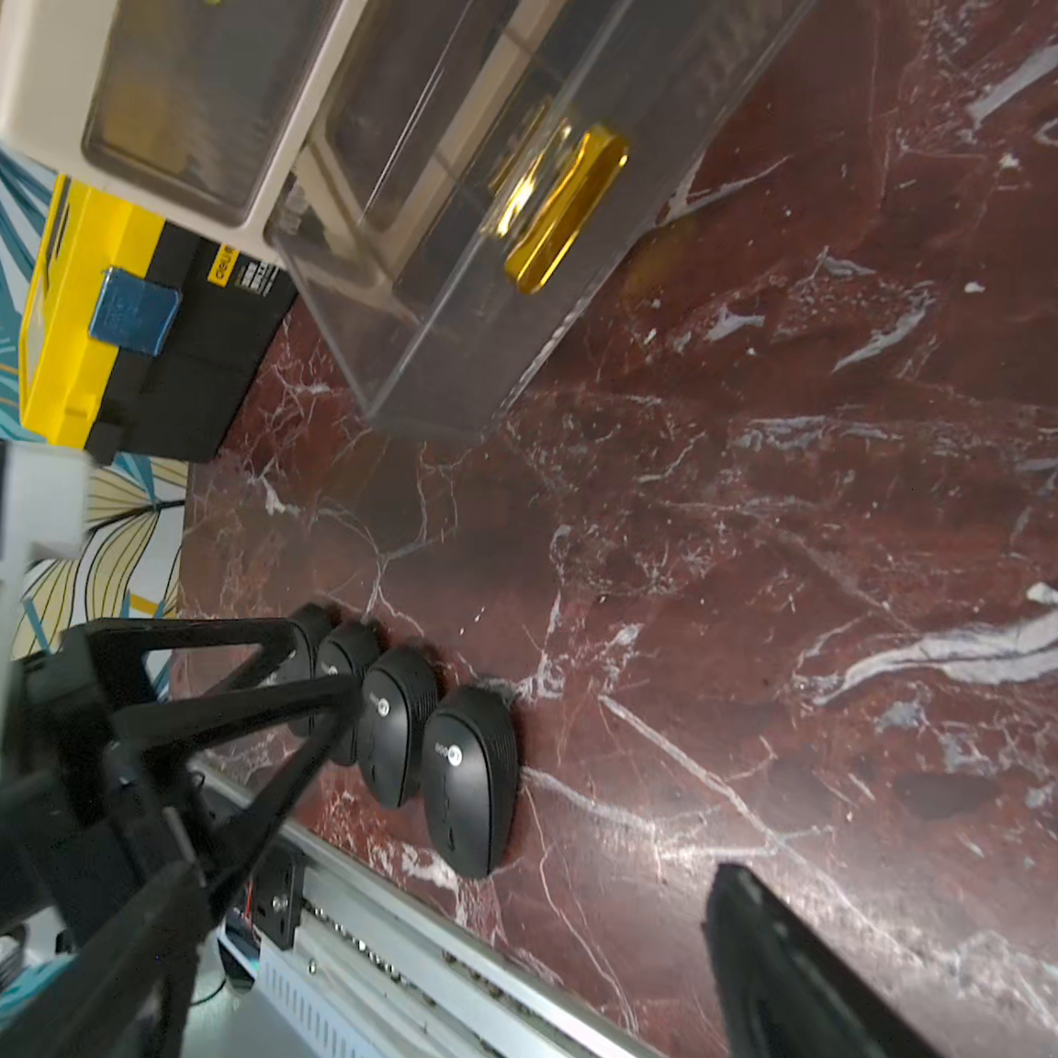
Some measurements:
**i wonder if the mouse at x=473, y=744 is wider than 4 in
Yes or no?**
No.

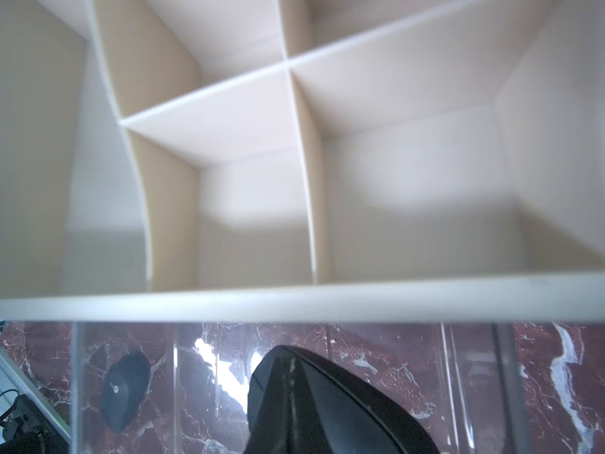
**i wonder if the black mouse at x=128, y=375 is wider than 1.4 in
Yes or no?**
Yes.

